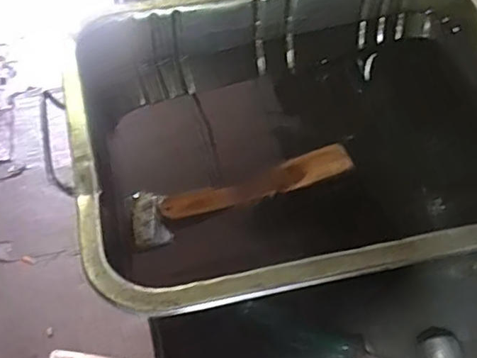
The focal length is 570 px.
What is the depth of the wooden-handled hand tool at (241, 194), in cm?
58.8
